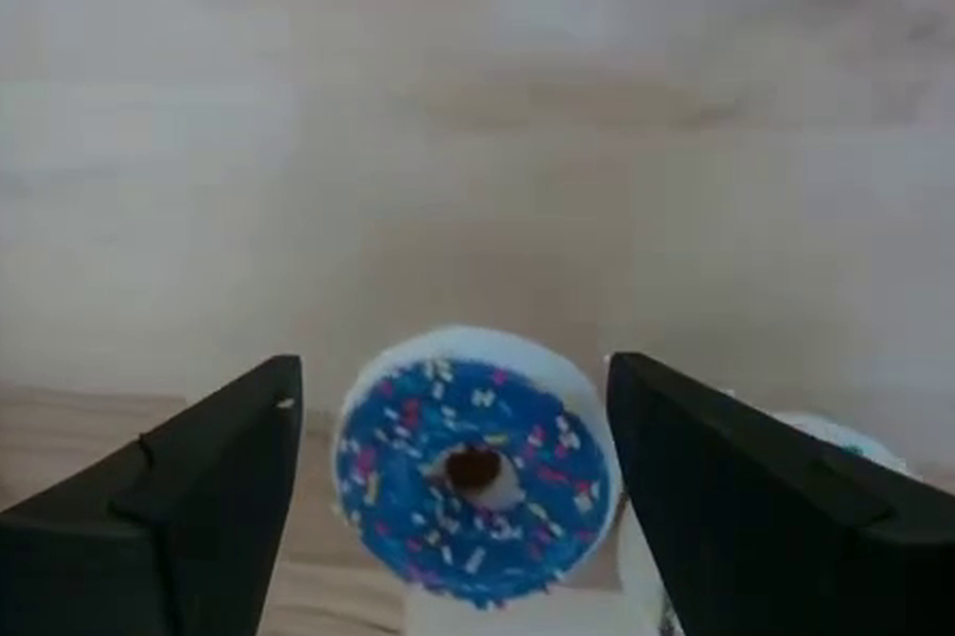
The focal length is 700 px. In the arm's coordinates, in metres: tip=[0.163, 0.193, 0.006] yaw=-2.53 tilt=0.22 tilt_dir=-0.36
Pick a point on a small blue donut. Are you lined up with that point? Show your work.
Small blue donut: pixel (484, 557)
Where the gripper would land: (460, 389)
Offset right in the image ≈ 0.004 m
Offset up in the image ≈ -0.029 m
Image right, in the arm's axes = (cos(yaw), sin(yaw)) = (cos(-2.53), sin(-2.53)) = (-0.819, -0.574)
Image up, in the arm's axes = (-sin(yaw), cos(yaw)) = (0.574, -0.819)
Move = offset right × image right + offset up × image up = 0.004 × (-0.819, -0.574) + (-0.029) × (0.574, -0.819) = (-0.020, 0.021) m
Goal = tip + move = (0.163, 0.193) + (-0.020, 0.021) = (0.143, 0.214) m
Distance to move = √((-0.020)² + 0.021²) = 0.029 m
Lined up (within 0.02 m)? 0.029 ≥ 0.02, so no
